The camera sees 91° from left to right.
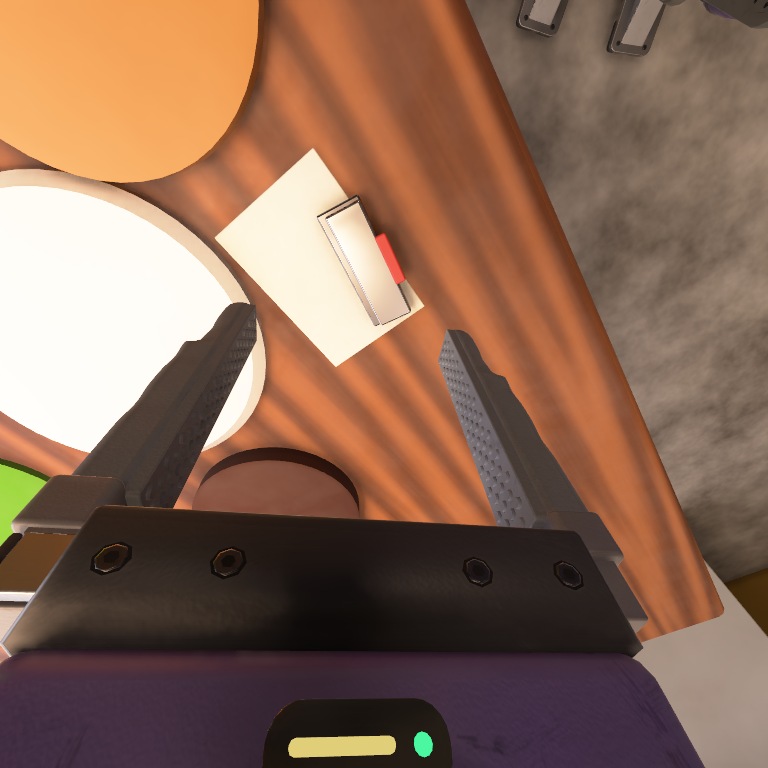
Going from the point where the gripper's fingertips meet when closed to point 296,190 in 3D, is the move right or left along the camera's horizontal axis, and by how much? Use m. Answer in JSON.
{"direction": "left", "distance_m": 0.043}

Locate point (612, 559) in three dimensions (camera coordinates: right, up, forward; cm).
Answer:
(4.6, -3.6, 7.7)

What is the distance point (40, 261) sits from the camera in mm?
250

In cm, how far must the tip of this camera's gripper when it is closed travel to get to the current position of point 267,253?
14.1

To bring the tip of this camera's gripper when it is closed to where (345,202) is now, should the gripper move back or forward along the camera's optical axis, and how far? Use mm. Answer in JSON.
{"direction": "forward", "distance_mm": 84}

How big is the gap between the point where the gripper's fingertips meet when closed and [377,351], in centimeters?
15.1

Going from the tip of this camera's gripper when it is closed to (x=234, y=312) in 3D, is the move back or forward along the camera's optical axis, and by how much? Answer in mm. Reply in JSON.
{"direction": "back", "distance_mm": 22}

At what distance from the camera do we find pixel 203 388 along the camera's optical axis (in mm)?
103

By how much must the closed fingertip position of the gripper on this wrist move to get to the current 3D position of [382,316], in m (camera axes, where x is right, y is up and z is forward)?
(0.013, 0.029, 0.119)

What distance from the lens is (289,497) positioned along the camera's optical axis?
377 millimetres

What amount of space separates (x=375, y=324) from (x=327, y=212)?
0.286 ft

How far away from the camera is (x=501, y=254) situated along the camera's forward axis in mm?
279

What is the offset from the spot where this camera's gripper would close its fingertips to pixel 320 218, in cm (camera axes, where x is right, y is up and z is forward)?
(-2.9, 9.0, 8.8)

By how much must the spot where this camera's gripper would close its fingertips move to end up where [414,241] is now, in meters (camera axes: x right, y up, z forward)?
(0.036, 0.080, 0.105)

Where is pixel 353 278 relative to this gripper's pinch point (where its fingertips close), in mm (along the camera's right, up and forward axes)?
(-9, 56, 112)

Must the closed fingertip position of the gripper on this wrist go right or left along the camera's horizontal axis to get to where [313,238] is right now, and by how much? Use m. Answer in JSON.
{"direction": "left", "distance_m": 0.035}

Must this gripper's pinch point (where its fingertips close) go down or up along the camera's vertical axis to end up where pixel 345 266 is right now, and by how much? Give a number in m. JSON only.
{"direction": "up", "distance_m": 0.063}

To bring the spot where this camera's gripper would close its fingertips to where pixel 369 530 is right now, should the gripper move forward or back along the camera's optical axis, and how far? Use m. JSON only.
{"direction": "back", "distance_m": 0.105}
